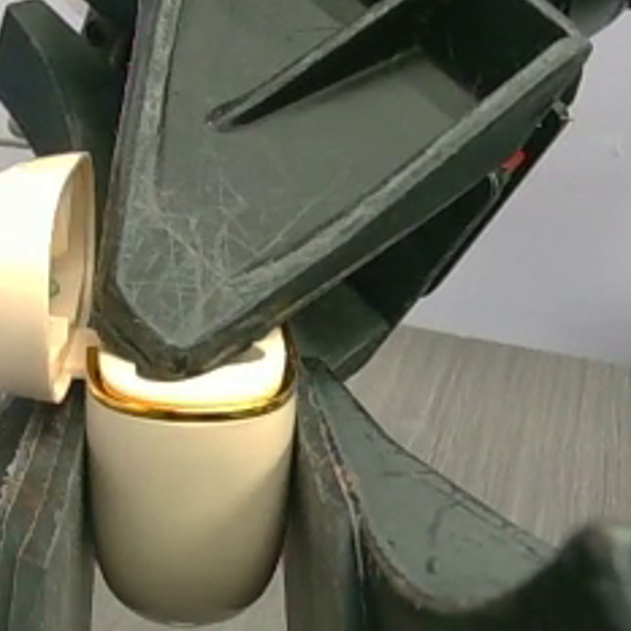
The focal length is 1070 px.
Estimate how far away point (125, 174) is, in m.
0.121
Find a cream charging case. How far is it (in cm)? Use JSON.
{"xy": [190, 453], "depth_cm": 10.4}
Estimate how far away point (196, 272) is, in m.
0.115
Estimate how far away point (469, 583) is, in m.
0.070
